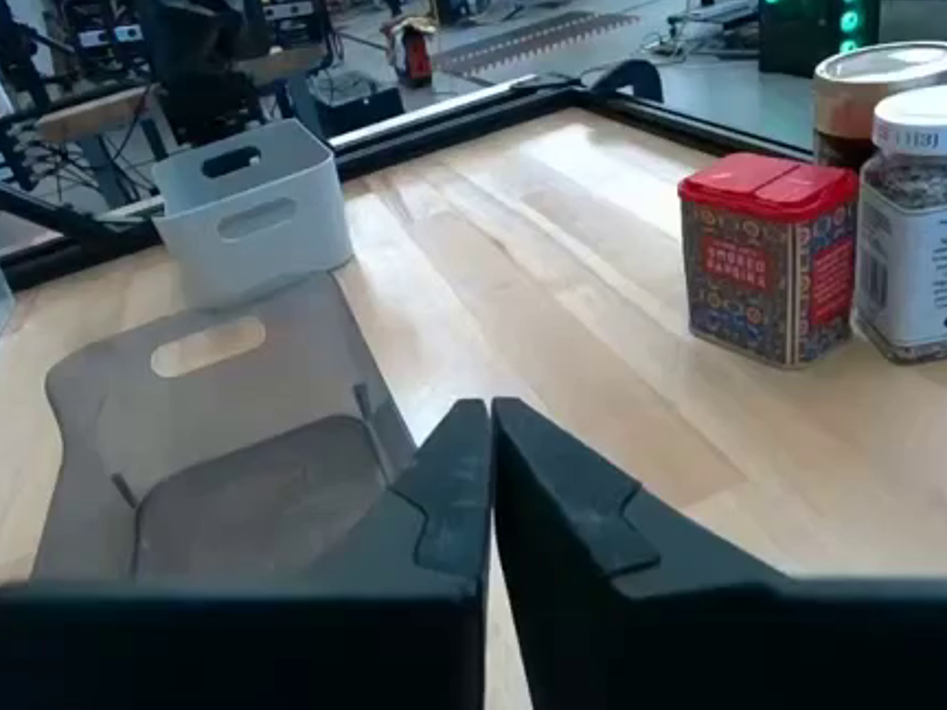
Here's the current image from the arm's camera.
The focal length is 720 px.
Q: How far forward along the gripper's pointing direction does the white-lidded jar at [943, 174] sit relative to the gripper's fingertips? Report lengths in cm.
A: 17.1 cm.
Q: Is the white lid at [943, 119] less than 16 cm from the gripper's fingertips?
A: No.
Q: I'm teleoperating. How do I nudge the gripper in its own frame to get to the tan lid at [869, 73]? Report lengths in cm.
A: Right 18.4 cm, up 4.6 cm, forward 22.2 cm.
Q: How should I move, left or right, to get my gripper in line with the white-lidded jar at [943, 174]?
A: Right.
